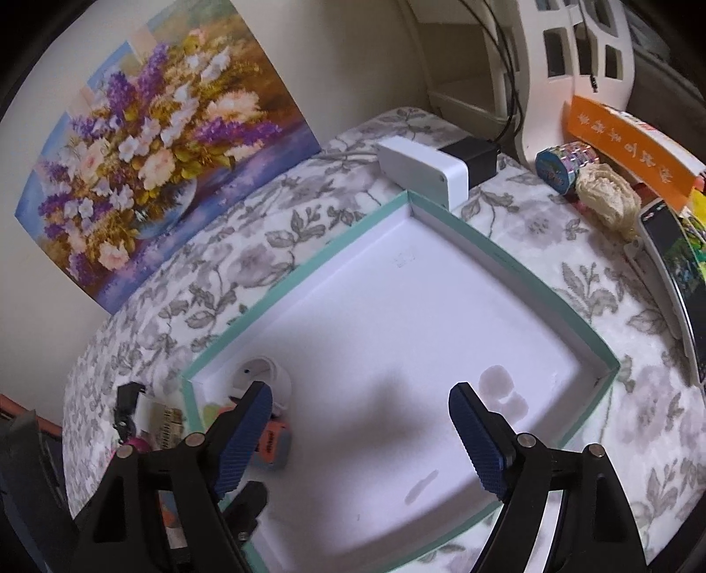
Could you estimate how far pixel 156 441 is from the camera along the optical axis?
239 millimetres

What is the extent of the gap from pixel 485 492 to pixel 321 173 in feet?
1.31

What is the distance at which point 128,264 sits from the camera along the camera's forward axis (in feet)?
1.27

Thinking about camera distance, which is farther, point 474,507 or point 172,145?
point 172,145

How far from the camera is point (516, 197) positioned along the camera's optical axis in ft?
0.74

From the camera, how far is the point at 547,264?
186 millimetres

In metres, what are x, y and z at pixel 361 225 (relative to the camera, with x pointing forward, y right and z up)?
(0.235, 0.003, 0.076)

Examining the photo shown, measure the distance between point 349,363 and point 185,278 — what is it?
311 mm

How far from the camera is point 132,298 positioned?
0.42 meters

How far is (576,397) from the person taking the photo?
134mm

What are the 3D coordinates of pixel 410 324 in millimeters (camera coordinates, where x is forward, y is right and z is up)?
(203, 40, -11)

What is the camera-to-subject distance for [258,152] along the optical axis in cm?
35.3

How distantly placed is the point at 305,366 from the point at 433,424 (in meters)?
0.11

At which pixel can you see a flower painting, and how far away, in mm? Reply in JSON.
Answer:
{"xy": [146, 176], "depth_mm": 301}

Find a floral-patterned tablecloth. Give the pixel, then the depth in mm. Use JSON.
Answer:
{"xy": [247, 264], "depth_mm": 308}

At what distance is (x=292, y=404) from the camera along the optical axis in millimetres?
205

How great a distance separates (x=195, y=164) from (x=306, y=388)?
0.38 metres

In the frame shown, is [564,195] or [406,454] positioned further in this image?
[564,195]
